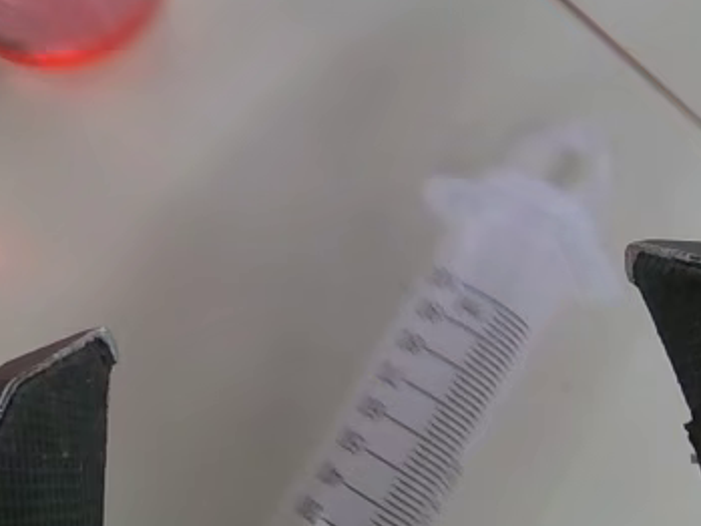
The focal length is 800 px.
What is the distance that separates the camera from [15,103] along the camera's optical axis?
0.721 ft

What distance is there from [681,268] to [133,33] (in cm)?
18.2

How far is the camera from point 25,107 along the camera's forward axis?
0.220 meters

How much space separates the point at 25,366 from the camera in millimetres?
83

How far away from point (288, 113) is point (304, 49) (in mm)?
23

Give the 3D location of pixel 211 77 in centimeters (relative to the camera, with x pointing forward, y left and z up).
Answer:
(23.1, 4.1, 5.4)

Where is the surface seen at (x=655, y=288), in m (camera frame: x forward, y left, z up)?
(0.099, -0.037, -0.003)

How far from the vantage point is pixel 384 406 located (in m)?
0.196

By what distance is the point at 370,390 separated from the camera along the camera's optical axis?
0.649ft

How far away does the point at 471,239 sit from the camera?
0.220 meters

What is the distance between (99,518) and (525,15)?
0.720 ft

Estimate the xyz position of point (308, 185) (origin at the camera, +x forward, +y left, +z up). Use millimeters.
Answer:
(222, 12, 22)

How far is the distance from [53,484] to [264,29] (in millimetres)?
186

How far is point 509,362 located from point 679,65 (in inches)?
5.04

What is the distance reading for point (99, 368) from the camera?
0.097m

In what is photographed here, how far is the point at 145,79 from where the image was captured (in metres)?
0.227

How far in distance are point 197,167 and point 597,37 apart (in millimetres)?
137

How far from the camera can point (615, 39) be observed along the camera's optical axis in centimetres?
26.4
